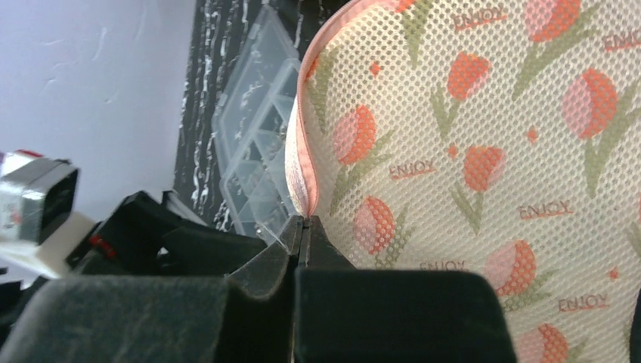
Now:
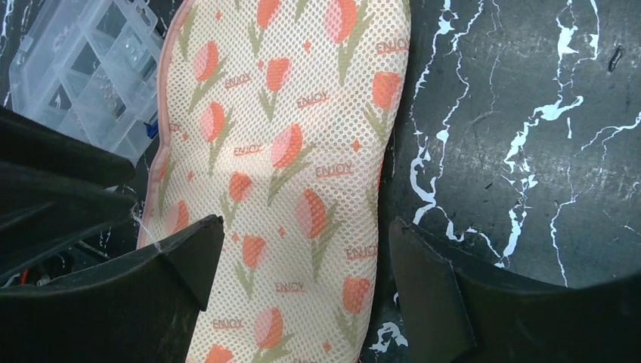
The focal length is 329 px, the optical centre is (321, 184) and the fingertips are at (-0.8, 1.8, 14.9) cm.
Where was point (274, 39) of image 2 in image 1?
[476, 118]
